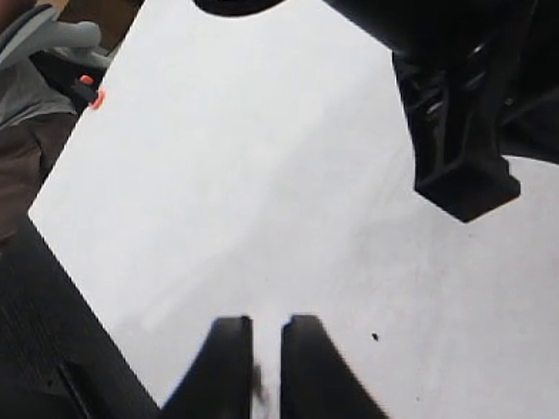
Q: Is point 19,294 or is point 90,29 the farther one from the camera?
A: point 90,29
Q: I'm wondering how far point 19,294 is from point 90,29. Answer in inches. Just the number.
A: 27.1
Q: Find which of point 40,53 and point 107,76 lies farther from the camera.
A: point 40,53
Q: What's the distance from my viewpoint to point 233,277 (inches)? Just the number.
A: 16.6
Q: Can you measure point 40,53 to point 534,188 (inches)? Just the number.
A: 41.9
